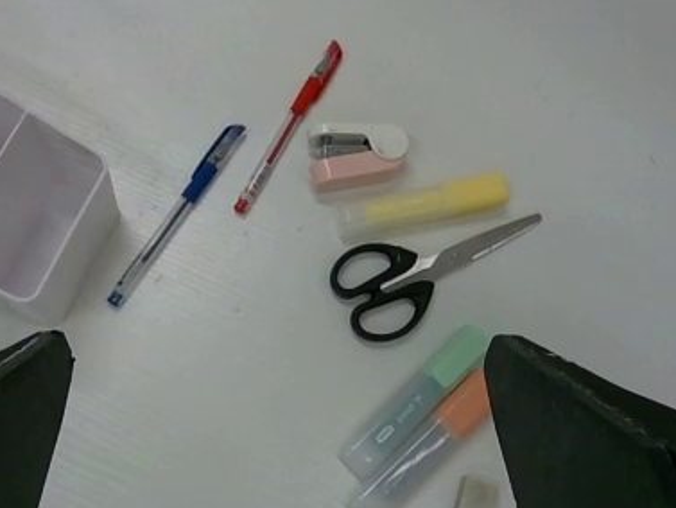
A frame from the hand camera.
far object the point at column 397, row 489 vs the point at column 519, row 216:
The point at column 519, row 216
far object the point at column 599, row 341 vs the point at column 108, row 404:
The point at column 599, row 341
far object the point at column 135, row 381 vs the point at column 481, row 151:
The point at column 481, row 151
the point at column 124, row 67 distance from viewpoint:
48.1 cm
